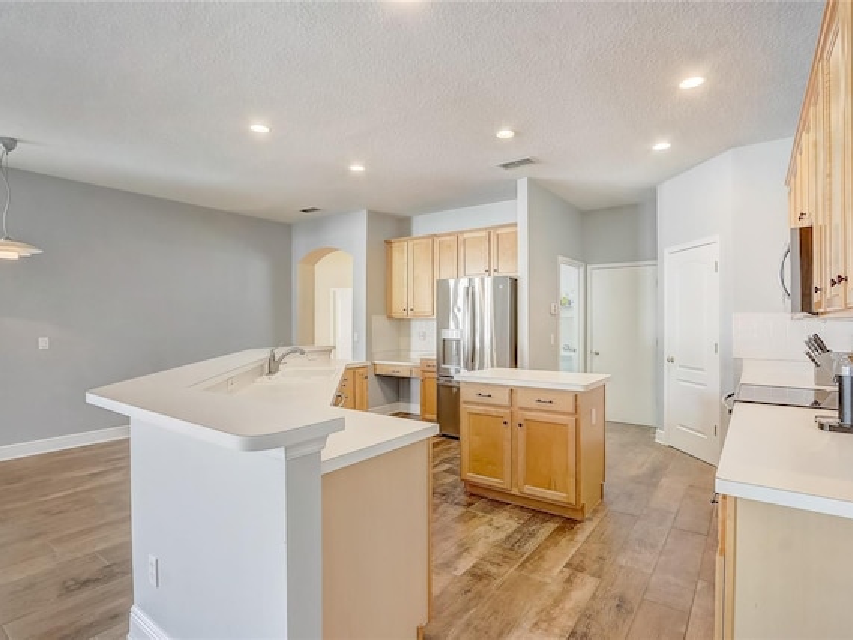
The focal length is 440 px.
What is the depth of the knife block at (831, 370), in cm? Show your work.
Endpoints: (818, 364), (849, 364)
Actual size ≈ 16.0 cm
Size in the image = 849 - 818 = 31 px
Depth = focal length * actual size / size in the image = 440 * 16.0 / 31 = 227.1 cm
